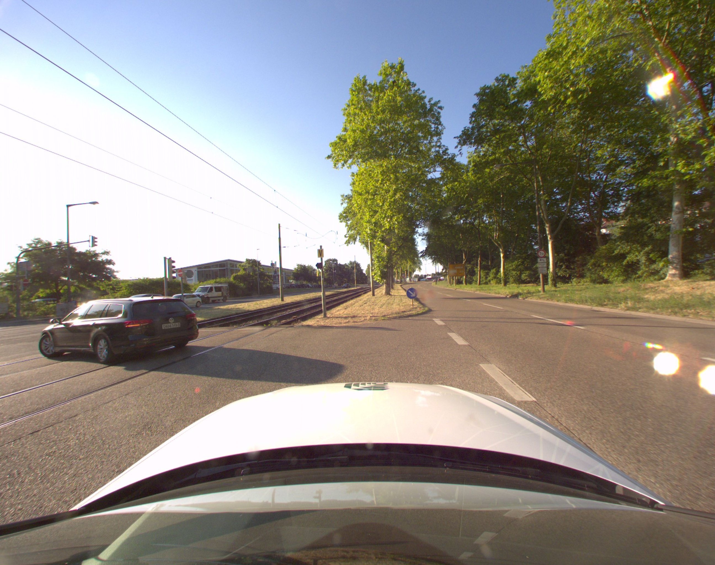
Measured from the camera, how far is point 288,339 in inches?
299

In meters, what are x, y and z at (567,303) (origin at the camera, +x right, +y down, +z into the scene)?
(11.09, 1.19, 14.49)

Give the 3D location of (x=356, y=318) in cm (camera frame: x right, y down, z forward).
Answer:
(-23, 149, 1075)

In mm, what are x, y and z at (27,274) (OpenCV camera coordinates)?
(-29609, -528, 23648)

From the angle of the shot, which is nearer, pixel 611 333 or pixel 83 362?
pixel 83 362

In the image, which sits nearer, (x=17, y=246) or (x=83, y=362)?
(x=83, y=362)

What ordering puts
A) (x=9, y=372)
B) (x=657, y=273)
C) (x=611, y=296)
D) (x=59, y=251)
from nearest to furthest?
(x=9, y=372)
(x=611, y=296)
(x=657, y=273)
(x=59, y=251)

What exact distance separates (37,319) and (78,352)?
2229cm

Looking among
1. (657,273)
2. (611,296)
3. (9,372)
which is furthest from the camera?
(657,273)

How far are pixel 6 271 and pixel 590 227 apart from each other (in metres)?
59.3

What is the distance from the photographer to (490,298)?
67.4 ft

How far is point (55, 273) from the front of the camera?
24.0m

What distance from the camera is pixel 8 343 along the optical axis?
33.4 ft

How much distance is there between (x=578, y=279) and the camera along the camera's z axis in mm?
30773

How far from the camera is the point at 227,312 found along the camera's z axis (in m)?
17.5

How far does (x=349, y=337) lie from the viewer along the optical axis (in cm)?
743

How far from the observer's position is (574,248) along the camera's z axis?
3100 centimetres

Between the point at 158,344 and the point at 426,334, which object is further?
the point at 426,334

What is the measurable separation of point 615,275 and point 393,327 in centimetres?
2659

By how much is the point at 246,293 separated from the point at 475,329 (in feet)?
181

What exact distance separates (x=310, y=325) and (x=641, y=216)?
26.9 m

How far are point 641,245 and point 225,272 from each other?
81314mm

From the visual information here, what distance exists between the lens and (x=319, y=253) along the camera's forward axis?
40.7 ft
